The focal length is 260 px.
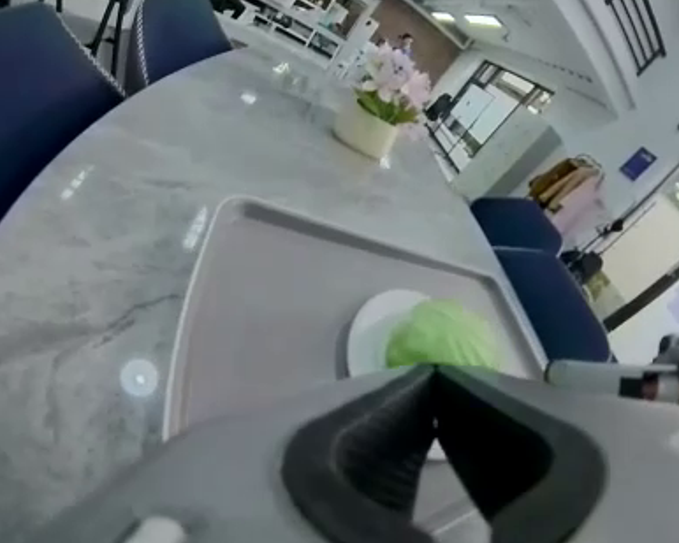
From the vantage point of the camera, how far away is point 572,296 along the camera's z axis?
40.8 centimetres

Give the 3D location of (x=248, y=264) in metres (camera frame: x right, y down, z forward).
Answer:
(-0.076, -0.005, 0.230)

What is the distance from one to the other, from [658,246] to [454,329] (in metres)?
3.896

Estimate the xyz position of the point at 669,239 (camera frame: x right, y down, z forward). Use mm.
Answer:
(3762, -236, 1534)

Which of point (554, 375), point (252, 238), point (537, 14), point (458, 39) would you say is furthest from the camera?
point (458, 39)

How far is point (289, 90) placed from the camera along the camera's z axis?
1.778 ft

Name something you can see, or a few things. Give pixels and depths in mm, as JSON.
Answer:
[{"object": "vegetable", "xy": [445, 333], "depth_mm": 177}]

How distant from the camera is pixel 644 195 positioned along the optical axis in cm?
171.0

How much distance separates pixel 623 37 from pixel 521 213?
3.692m

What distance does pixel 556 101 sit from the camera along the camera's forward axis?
9.111 ft

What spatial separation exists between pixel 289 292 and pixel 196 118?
28.6 centimetres

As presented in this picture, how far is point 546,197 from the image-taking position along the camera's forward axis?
242.5cm

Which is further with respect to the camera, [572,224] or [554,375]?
[572,224]

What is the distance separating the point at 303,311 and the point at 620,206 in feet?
12.908

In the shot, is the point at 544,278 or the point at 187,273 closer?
the point at 187,273

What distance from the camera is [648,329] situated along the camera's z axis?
5.756 ft

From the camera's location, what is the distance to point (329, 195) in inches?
14.27

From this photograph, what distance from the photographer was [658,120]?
4.554 feet
